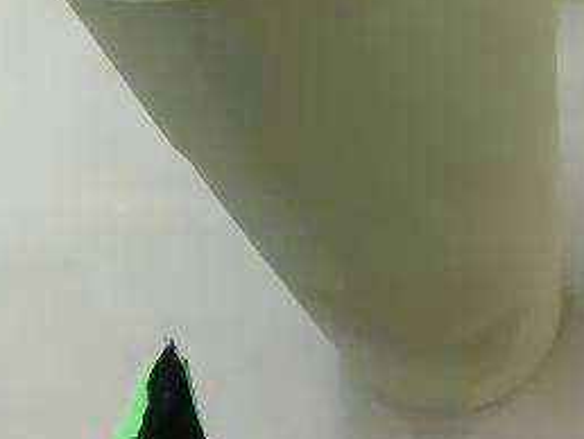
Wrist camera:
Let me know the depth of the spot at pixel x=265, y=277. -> Around 26.9 centimeters
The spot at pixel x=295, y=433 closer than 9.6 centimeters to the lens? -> No
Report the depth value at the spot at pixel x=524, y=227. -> Around 15.7 centimeters
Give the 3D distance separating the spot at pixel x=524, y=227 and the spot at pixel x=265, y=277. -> Around 12.5 centimeters
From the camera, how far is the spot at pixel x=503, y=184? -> Around 14.1 centimeters
